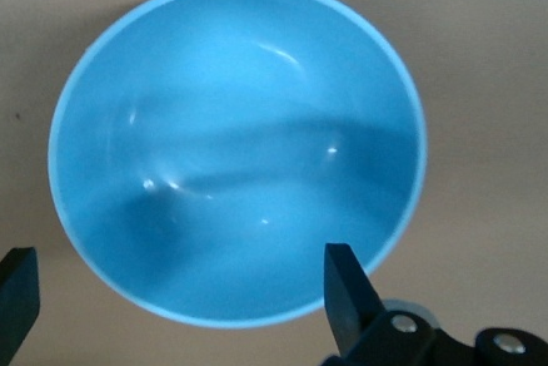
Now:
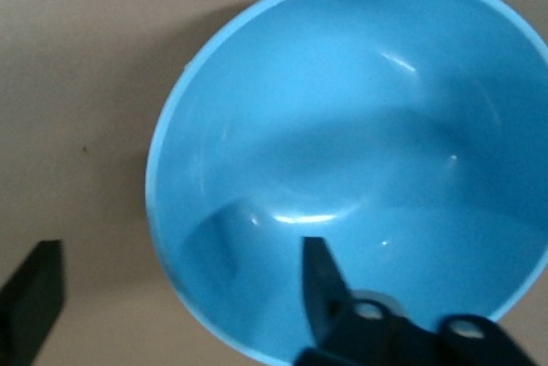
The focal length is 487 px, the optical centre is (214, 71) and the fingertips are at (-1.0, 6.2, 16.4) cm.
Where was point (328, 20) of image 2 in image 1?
[228, 18]
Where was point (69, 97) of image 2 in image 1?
[6, 68]
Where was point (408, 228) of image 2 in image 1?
[288, 209]
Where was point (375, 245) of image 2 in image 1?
[257, 222]
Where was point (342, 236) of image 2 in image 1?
[229, 212]
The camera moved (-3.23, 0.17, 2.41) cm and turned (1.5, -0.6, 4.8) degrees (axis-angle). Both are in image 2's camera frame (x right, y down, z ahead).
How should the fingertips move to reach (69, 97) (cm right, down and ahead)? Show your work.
Match in image 1: (6, 68)
Lens distortion: small
With the camera's turn undone = (6, 68) rotated by (-1.5, 0.6, -4.8) degrees = (13, 98)
Shift in x = 13 - 69 = -56 px
Pixels from centre = 13 - 214 = -201 px
Depth = (focal length · move right - pixels from centre · move ahead) / shift = (487 · (-3.23) - (-201) · 2.41) / (-56) = (-1573.01 - (-484.41)) / (-56) = -1088.6 / (-56) = 19.4 cm
Right of the camera = (x - centre x) · depth / focal length = (69 - 214) · 19.4 / 487 = -5.8 cm
Down from the camera = (y - centre y) · depth / focal length = (97 - 71) · 19.4 / 487 = 1.0 cm
From the fingertips = (right, down, depth) - fingertips = (-5.8, 1.0, 19.4) - (-1.0, 6.2, 16.4) = (-4.8, -5.2, 3.0) cm
Between the fingers? no
